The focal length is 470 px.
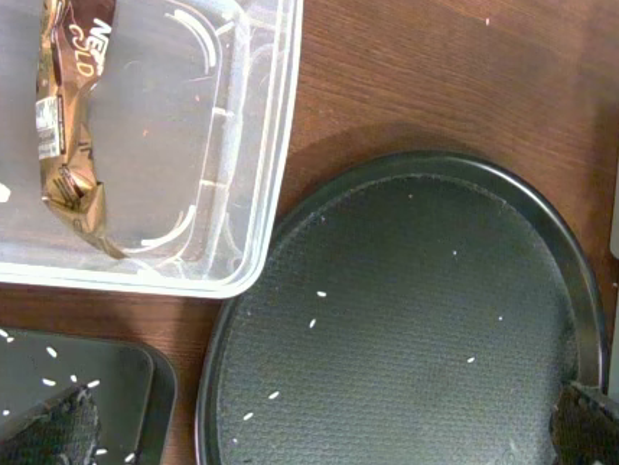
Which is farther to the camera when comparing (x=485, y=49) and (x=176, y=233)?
(x=485, y=49)

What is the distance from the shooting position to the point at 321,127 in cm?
33.7

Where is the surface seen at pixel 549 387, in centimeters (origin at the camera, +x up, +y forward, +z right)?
(-13.9, 40.6, 21.5)

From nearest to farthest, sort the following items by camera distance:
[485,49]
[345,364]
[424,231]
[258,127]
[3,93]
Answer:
[258,127] → [3,93] → [345,364] → [424,231] → [485,49]

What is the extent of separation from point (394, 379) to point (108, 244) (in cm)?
22.2

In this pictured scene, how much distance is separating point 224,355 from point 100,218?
115 mm

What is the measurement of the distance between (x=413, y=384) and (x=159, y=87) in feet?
0.904

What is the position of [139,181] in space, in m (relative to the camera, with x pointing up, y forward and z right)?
(0.031, 0.287, -0.102)

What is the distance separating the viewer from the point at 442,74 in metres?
0.378

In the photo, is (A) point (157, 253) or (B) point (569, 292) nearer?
(A) point (157, 253)

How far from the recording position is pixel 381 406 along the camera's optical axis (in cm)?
34.4

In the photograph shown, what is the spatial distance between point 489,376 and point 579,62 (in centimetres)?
30.8

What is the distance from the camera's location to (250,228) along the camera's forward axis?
0.684 ft

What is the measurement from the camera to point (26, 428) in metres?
0.075

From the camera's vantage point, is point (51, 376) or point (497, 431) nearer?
point (51, 376)

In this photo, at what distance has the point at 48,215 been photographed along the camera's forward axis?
10.51 inches

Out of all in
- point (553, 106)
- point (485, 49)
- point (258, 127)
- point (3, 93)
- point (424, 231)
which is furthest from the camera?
point (553, 106)

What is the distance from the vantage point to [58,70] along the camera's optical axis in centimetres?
24.2

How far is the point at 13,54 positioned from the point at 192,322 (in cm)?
18.2

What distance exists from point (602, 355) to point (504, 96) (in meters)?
0.250

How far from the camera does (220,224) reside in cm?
29.6

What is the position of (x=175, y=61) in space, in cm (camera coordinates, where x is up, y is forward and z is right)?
(10.6, 29.7, -8.3)

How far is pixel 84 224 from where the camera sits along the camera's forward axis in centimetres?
24.8
